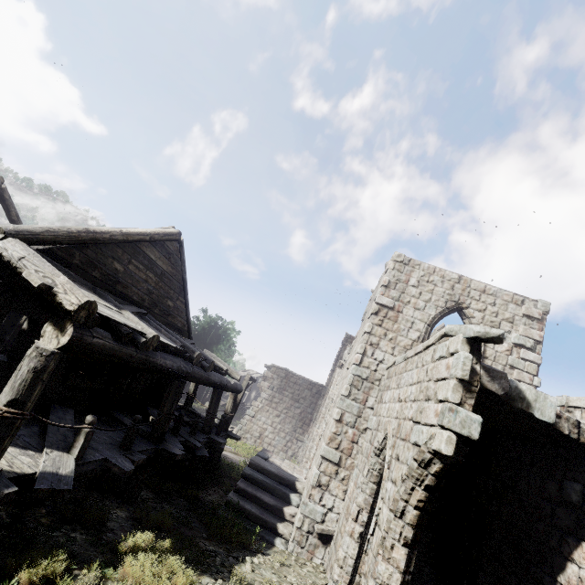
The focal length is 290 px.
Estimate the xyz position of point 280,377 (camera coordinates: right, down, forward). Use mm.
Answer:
(-1042, 7218, 24703)

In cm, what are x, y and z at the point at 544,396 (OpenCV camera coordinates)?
(431, 177, 500)

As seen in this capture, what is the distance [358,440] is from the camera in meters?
9.80

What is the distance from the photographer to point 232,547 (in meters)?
7.10

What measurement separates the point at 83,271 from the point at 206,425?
7752mm

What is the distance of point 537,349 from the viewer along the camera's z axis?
1055cm

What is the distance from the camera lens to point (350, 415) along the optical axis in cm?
1009

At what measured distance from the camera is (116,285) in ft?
28.3

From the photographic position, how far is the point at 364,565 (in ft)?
18.3

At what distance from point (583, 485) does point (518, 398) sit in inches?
98.0

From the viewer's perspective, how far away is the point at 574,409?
20.8 ft

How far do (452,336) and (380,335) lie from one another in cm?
544

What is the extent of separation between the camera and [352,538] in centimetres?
725

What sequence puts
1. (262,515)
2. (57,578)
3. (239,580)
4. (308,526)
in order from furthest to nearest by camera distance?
(262,515) → (308,526) → (239,580) → (57,578)

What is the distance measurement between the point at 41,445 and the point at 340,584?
23.8ft

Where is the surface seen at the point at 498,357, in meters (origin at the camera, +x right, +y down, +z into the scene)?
(7.41, 2.35, 10.52)

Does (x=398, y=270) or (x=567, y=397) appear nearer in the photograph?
(x=567, y=397)

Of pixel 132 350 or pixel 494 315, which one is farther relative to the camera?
pixel 494 315

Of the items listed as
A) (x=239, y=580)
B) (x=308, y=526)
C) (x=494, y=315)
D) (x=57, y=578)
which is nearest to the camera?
(x=57, y=578)

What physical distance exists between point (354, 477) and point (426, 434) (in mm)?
5267

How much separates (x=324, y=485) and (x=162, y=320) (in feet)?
26.4

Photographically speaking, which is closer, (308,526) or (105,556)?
(105,556)

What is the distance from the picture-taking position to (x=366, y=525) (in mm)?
7344
